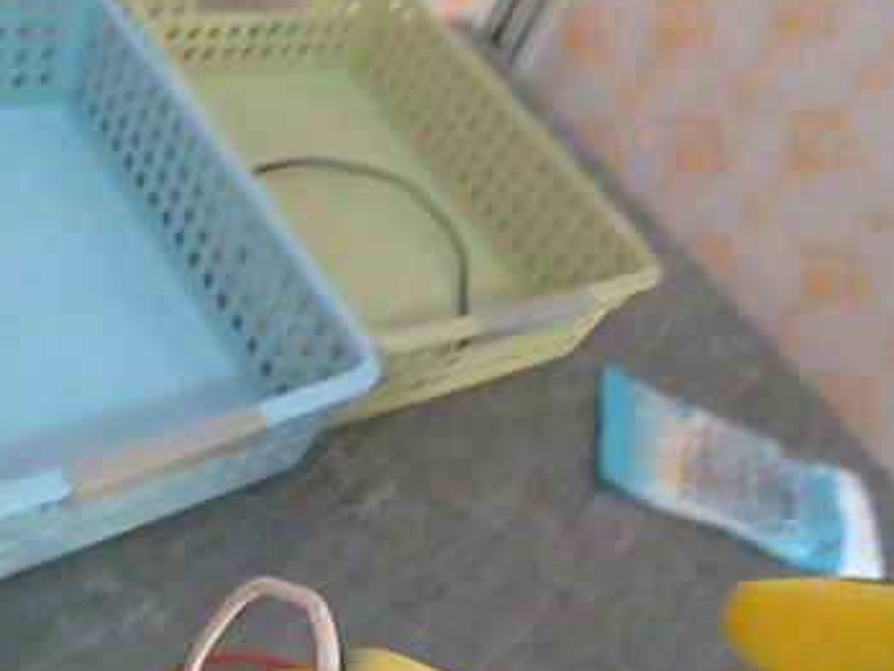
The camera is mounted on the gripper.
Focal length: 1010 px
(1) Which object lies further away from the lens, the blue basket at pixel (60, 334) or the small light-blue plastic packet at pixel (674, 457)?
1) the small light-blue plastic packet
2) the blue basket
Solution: 1
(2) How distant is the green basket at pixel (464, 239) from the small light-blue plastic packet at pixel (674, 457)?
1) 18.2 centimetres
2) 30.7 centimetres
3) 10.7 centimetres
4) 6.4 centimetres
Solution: 1
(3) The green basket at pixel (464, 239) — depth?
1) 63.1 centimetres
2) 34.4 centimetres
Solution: 1
